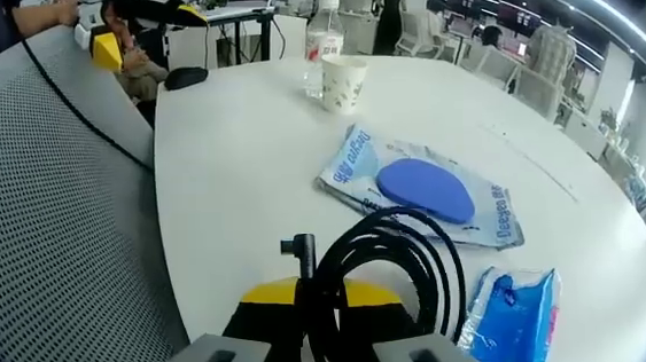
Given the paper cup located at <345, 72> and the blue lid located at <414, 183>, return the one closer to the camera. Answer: the blue lid
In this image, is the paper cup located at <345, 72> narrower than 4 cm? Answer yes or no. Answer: no
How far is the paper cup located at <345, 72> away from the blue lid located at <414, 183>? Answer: 18.3 cm
